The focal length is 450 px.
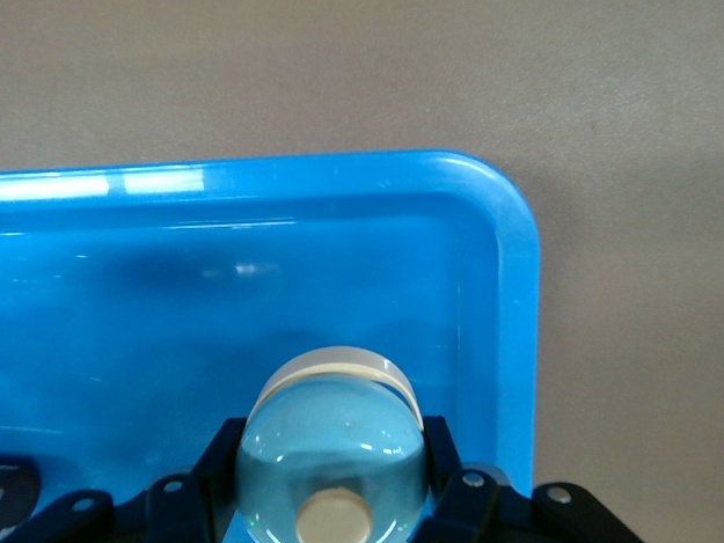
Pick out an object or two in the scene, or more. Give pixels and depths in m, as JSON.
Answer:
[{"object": "blue bell", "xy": [333, 457], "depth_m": 0.115}]

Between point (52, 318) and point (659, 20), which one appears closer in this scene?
point (659, 20)

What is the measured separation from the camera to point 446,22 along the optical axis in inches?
6.66

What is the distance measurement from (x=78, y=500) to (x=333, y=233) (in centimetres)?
11.9

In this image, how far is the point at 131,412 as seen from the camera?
0.21 m

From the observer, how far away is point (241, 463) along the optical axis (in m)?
0.13

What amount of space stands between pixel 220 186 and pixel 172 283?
0.207 feet

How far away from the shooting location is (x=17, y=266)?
0.20 m

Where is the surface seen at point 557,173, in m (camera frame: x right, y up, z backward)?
(0.078, 0.039, -0.177)

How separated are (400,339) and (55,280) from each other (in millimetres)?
154

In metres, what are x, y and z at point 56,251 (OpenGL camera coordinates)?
(-0.133, 0.009, -0.194)

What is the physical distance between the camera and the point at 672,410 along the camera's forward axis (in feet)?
0.63

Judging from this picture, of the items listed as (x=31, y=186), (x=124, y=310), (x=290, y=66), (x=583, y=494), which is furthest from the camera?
(x=124, y=310)

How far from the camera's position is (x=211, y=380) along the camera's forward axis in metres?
0.20

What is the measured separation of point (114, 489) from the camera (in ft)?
0.71

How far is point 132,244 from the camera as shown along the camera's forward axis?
191 millimetres

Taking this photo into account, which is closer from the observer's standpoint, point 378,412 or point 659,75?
point 378,412

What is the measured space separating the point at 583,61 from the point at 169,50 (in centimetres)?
16.1
